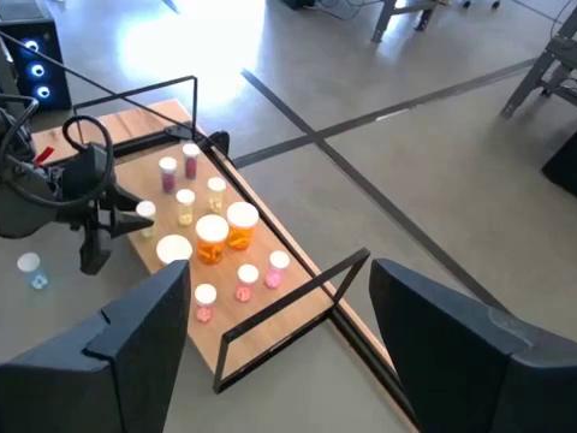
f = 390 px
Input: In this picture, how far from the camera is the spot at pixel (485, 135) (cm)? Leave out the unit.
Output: 267.2
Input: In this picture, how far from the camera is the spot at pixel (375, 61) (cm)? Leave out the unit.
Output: 310.1
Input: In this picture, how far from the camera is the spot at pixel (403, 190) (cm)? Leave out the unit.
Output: 215.3
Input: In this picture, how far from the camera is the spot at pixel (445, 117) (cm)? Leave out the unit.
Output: 272.9
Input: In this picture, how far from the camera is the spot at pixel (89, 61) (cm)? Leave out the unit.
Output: 240.1
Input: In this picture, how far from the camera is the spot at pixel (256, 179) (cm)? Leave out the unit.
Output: 198.6
